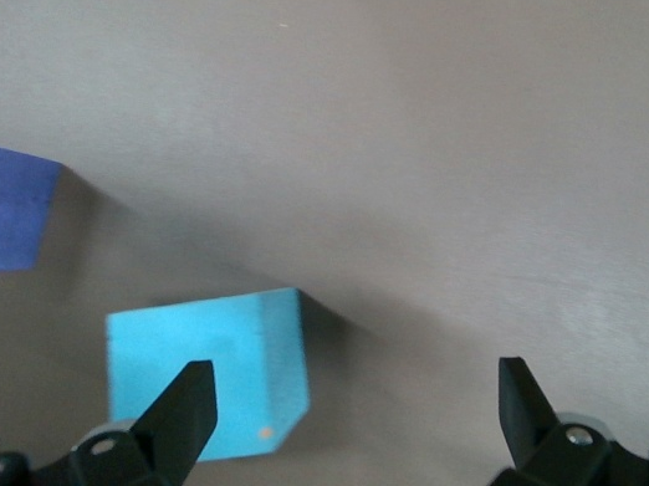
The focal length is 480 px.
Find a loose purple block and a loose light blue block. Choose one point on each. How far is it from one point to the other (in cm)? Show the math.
Loose purple block: at (16, 208), depth ~ 23.4 cm
Loose light blue block: at (244, 362), depth ~ 18.1 cm
Difference across the image ~ 14.0 cm
Depth difference = 23.4 - 18.1 = 5.3 cm
Total distance = sqrt(difference across the image**2 + depth difference**2) = sqrt(14.0**2 + 5.3**2) = 15.0 cm
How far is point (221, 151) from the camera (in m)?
0.255
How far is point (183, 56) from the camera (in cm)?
26.5
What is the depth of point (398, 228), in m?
0.244
